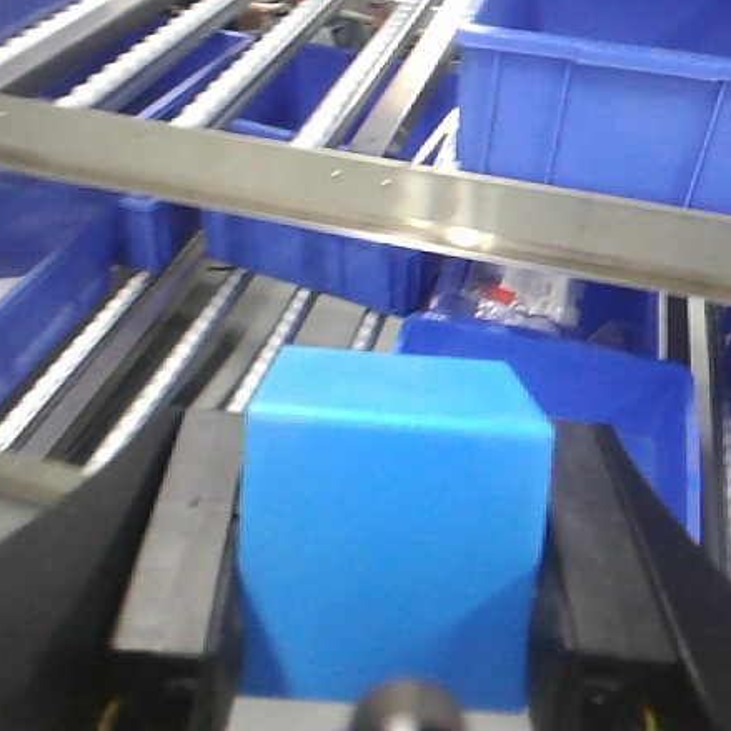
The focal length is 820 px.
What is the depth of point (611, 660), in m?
0.077
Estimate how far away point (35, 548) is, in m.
0.080
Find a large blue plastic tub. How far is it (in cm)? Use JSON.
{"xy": [653, 65], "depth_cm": 69.2}
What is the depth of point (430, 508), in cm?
9.4
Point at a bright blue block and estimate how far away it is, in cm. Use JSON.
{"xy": [397, 472], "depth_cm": 9.3}
